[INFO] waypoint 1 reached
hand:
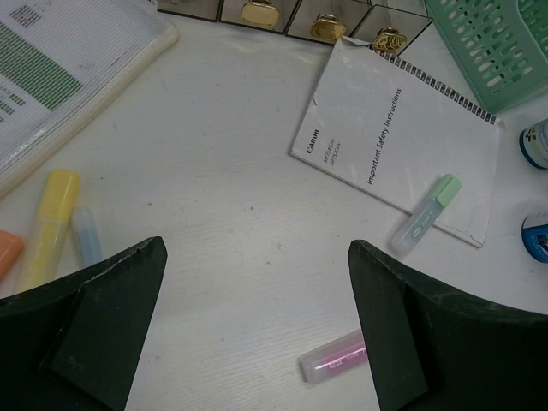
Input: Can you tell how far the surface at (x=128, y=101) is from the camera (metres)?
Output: 0.322 m
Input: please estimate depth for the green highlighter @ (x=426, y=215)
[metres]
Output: 0.367 m
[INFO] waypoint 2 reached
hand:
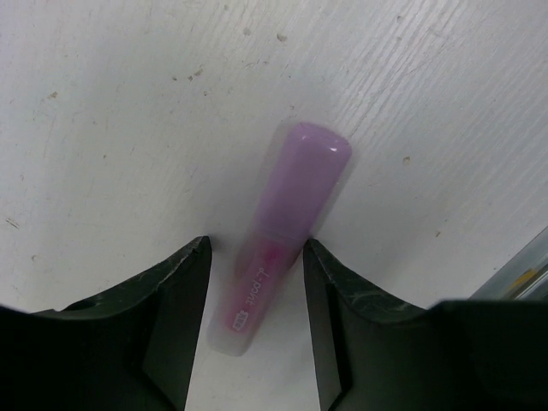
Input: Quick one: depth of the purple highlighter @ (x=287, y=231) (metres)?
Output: 0.144 m
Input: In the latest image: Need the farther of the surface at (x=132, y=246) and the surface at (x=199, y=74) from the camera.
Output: the surface at (x=132, y=246)
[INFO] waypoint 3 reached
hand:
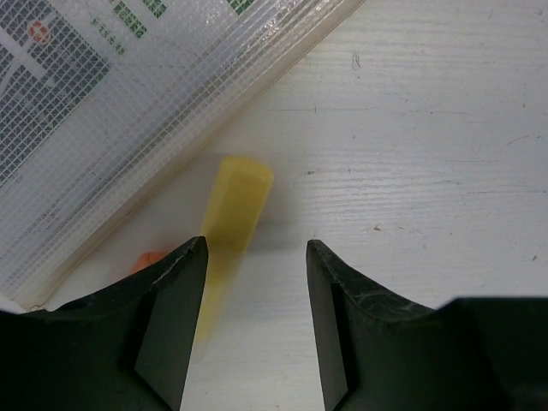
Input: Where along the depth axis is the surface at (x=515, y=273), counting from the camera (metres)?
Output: 0.188 m
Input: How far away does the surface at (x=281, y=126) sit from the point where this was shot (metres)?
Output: 0.152 m
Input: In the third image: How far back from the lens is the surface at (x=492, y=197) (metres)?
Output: 0.170 m
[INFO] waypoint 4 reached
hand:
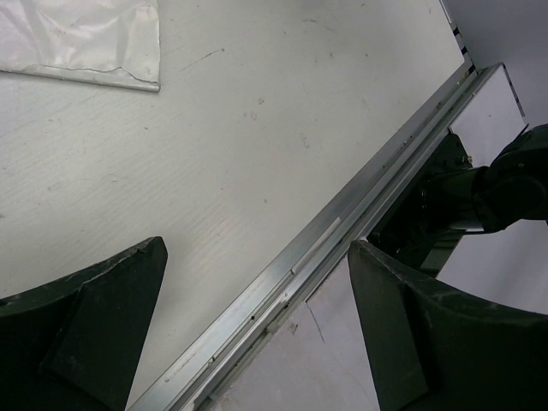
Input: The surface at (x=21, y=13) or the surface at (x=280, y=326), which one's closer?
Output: the surface at (x=21, y=13)
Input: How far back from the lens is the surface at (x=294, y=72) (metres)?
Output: 0.293 m
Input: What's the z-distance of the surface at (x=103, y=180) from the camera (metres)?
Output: 0.207 m
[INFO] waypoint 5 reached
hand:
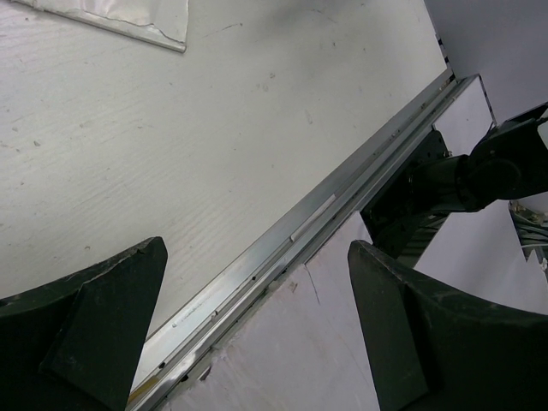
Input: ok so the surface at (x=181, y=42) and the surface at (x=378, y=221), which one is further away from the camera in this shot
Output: the surface at (x=378, y=221)
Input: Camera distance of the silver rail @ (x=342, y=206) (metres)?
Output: 0.340 m
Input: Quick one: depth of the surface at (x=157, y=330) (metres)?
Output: 0.221 m
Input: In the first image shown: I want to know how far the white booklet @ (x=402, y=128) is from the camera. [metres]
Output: 0.401 m
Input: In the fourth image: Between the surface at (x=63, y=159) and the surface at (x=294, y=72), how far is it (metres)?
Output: 0.195 m
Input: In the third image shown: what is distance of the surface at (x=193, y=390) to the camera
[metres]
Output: 0.207 m
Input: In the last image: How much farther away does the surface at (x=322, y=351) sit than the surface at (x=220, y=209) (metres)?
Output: 0.048 m
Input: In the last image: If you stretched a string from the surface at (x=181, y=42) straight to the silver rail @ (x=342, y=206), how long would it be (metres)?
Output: 0.208 m
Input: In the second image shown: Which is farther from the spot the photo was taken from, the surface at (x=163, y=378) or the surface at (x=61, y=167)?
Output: the surface at (x=61, y=167)
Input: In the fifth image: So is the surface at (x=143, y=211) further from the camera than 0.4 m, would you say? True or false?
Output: false
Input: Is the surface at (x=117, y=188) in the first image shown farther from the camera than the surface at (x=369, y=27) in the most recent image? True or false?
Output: false
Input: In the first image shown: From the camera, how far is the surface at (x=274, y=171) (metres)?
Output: 0.347 m
